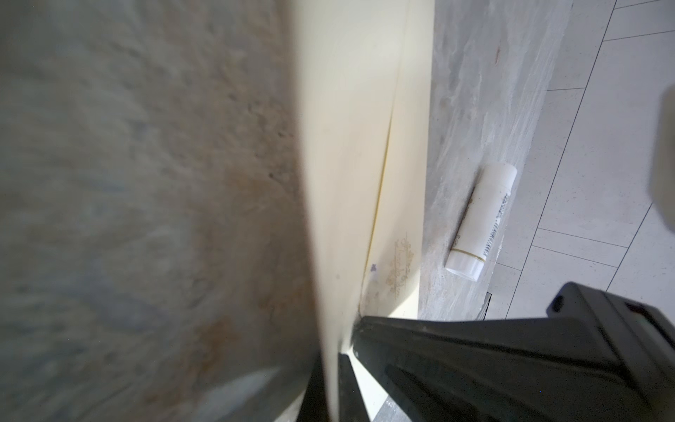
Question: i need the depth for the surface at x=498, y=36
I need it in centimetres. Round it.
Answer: About 15 centimetres

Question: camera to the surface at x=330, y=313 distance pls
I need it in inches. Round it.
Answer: About 3 inches

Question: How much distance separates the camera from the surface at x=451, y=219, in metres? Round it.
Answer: About 0.18 metres

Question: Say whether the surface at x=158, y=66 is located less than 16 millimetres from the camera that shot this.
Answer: No

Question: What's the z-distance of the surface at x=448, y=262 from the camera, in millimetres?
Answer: About 193 millimetres

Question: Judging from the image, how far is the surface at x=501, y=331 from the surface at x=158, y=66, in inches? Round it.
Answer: About 5 inches

